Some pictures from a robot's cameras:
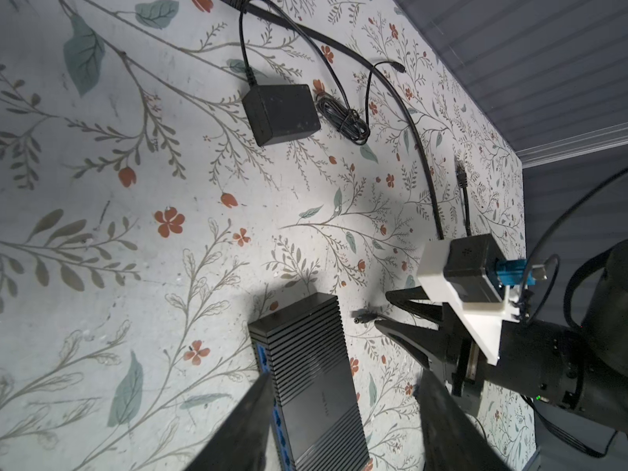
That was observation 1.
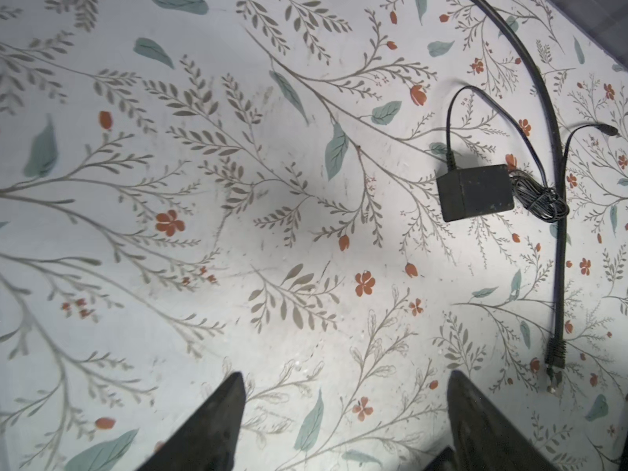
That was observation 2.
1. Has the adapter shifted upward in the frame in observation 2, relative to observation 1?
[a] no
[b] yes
[a]
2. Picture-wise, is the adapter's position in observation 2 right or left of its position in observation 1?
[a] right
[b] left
[a]
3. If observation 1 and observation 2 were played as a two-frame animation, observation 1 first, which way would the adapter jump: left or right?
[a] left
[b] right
[b]
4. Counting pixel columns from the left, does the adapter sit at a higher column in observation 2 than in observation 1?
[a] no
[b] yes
[b]
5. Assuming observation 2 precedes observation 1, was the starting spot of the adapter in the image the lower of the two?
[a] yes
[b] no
[a]
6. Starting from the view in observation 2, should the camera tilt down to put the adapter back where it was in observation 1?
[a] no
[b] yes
[b]
